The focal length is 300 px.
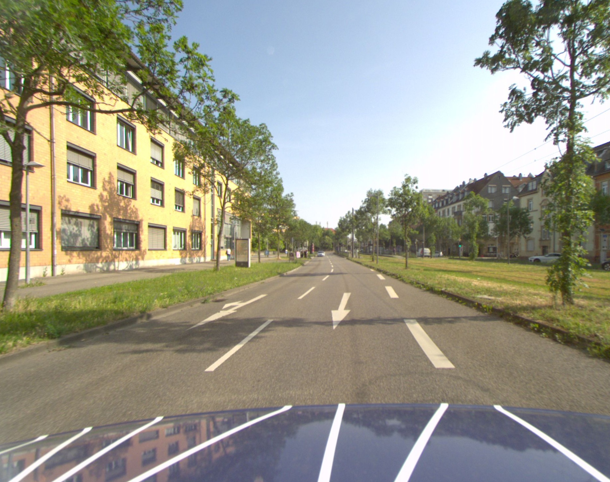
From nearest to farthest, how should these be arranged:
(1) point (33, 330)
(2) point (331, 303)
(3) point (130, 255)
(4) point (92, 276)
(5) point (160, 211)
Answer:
(1) point (33, 330) → (2) point (331, 303) → (4) point (92, 276) → (3) point (130, 255) → (5) point (160, 211)

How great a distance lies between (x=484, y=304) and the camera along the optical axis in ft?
24.3

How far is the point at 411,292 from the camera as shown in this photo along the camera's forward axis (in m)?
11.1

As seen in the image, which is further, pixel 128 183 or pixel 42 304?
pixel 128 183

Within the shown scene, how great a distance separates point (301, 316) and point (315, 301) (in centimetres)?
226

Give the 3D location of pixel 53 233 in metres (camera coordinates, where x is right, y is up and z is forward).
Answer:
(-11.86, 0.32, 16.30)

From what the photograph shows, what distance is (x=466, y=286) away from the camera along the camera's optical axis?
1113cm

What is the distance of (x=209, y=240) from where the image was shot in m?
36.2

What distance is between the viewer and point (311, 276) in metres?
19.9

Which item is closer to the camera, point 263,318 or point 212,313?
point 263,318

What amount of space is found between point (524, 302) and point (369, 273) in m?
12.9

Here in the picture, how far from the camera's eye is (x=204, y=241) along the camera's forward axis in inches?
1373

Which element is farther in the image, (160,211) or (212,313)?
(160,211)

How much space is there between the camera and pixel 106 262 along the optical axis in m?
20.0

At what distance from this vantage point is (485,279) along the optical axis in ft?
49.8

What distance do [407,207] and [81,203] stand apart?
18.4m

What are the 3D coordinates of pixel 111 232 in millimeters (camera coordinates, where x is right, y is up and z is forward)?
(-11668, 446, 20497)

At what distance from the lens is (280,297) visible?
11.2 meters

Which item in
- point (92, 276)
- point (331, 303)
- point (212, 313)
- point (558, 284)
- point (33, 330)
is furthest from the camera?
point (92, 276)

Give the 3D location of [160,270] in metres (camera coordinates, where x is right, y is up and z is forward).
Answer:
(-9.71, -2.10, 22.31)

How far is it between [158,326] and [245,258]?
17.8 metres

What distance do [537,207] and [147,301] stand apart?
5994cm

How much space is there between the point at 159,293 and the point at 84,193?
1079cm
